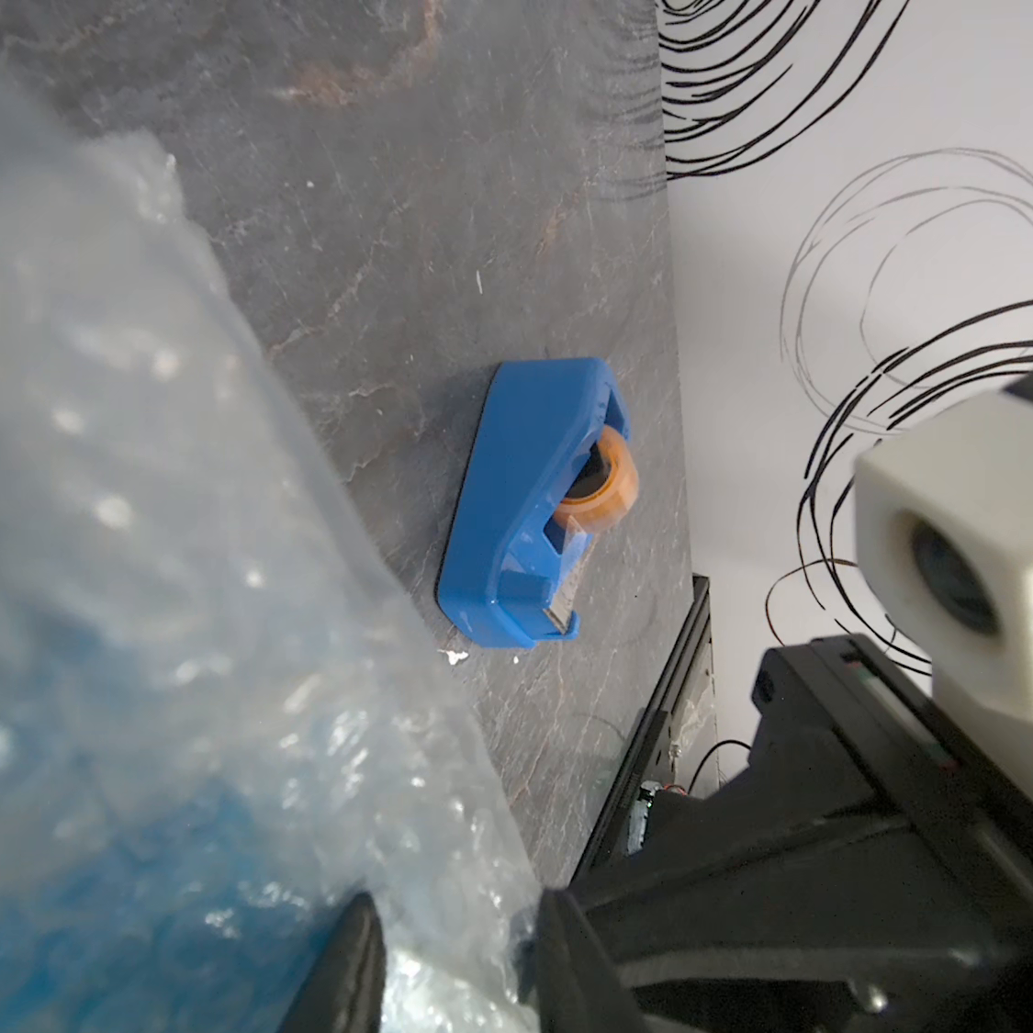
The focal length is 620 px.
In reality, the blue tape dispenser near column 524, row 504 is 6.7 centimetres wide.
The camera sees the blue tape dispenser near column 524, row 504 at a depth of 24.5 centimetres.
